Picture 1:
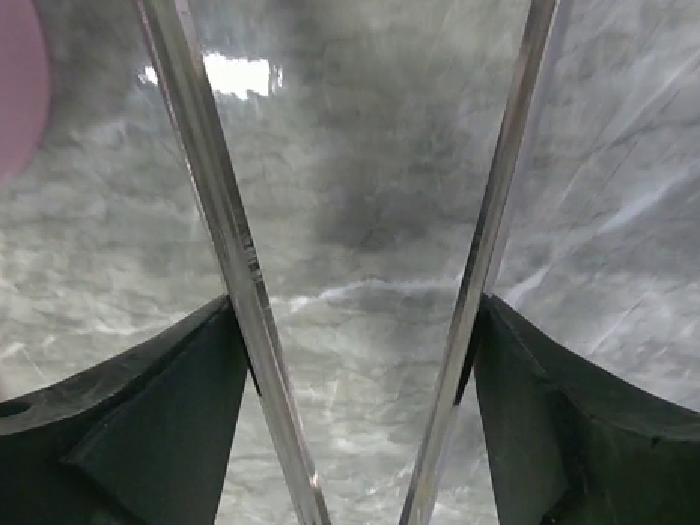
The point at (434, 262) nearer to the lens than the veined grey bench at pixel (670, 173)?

no

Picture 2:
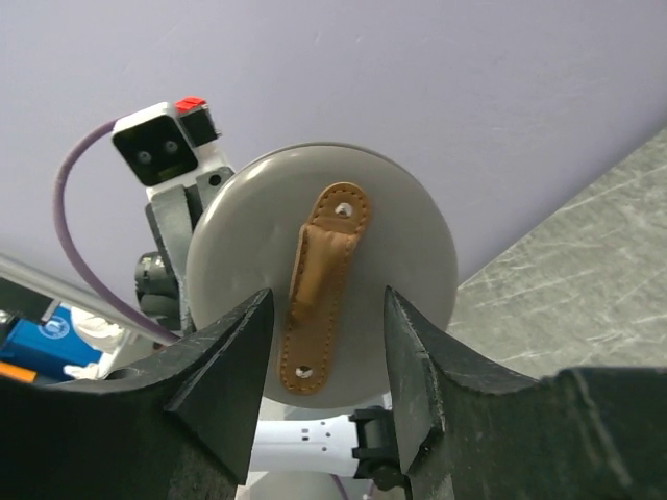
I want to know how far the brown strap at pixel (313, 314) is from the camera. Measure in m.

0.141 m

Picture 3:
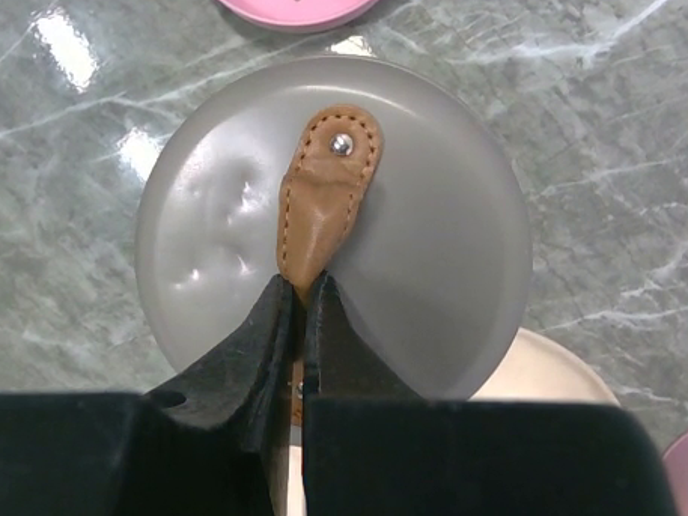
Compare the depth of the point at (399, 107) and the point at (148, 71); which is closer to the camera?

the point at (399, 107)

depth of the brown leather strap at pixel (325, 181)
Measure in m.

0.135 m

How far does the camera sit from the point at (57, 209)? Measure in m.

0.324 m

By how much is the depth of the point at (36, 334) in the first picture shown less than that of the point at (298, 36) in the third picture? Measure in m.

0.092 m

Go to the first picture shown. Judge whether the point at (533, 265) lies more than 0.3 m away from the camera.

no

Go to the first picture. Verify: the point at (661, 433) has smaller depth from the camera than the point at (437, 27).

yes

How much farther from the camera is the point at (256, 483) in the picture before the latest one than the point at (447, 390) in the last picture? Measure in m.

0.734 m

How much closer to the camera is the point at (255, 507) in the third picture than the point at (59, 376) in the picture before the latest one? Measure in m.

2.224 m

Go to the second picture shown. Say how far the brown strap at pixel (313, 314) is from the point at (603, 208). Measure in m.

0.617 m

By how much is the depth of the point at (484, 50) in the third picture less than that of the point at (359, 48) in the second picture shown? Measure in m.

0.222 m

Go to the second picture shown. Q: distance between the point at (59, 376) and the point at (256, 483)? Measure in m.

1.988 m

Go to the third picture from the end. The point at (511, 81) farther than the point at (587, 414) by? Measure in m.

0.061 m

